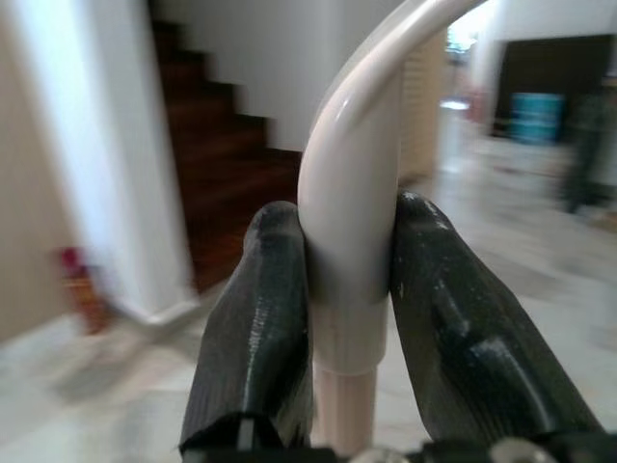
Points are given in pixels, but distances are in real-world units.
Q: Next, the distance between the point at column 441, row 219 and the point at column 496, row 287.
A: 2.0 centimetres
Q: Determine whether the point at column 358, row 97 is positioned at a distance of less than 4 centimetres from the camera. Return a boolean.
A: False
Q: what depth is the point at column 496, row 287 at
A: 6.5 centimetres
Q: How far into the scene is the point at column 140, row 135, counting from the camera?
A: 99.0 centimetres
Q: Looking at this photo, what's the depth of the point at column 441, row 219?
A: 8.0 centimetres
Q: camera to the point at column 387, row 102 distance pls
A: 6.6 centimetres
